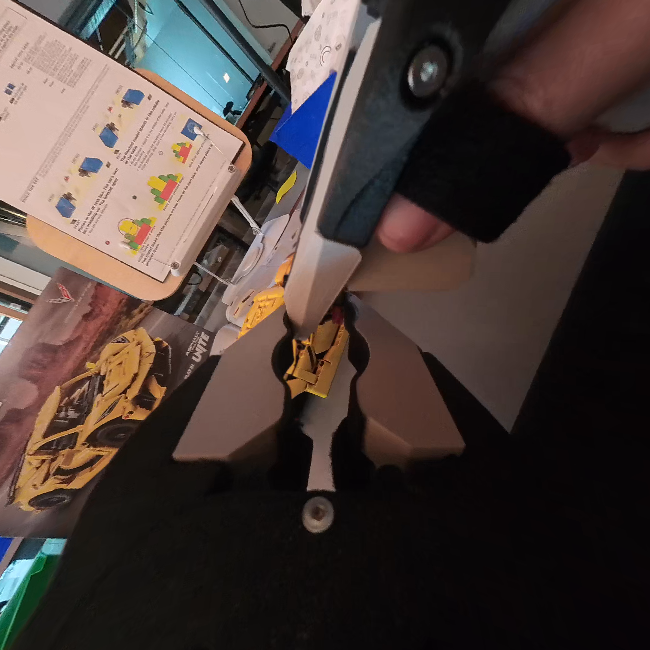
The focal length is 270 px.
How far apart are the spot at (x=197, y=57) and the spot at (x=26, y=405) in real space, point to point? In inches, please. 190.7
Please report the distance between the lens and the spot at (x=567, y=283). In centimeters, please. 15.0
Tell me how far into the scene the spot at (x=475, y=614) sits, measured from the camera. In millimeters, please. 39
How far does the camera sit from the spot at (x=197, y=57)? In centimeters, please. 348.4
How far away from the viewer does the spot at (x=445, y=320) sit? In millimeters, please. 196
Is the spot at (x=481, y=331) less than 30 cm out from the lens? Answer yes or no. Yes
